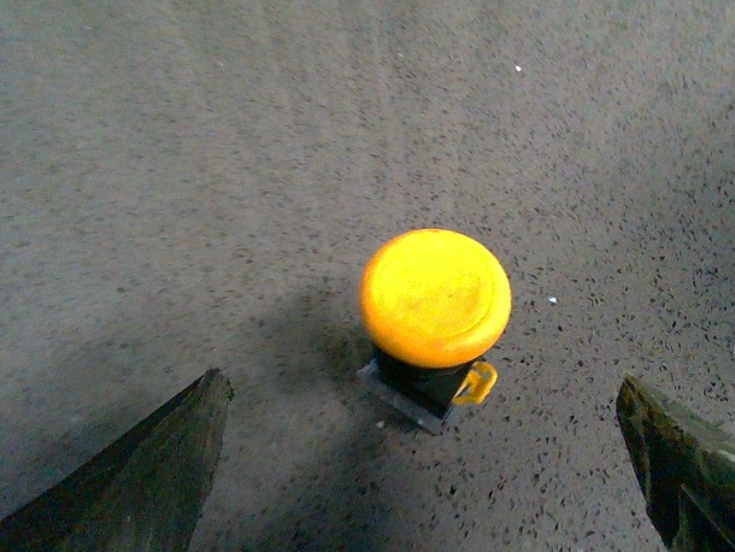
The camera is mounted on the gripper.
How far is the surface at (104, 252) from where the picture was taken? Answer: Close to 237 millimeters.
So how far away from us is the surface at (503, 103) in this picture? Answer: Somewhere near 296 millimeters.
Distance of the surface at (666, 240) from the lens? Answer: Depth: 228 millimeters.
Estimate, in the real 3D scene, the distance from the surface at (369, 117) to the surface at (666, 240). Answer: I'd say 175 millimeters.
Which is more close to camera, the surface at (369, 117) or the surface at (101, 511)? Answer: The surface at (101, 511), I think.
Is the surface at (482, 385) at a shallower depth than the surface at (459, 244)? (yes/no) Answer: No.
